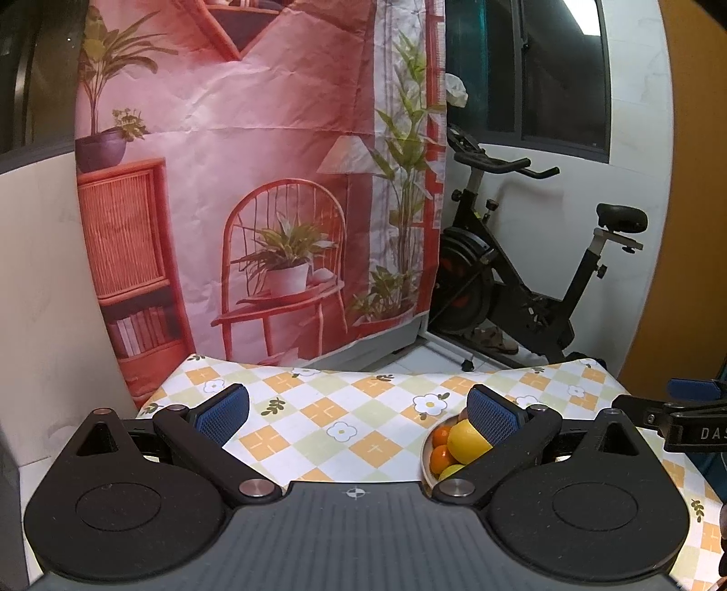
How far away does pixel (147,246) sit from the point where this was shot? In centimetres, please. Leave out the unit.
66.0
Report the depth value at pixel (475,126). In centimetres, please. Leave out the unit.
157.2
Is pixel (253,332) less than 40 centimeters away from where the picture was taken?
Nope.
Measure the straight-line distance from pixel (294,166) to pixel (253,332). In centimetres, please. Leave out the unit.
47.8
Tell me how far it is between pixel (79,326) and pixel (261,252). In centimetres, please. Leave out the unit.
58.5
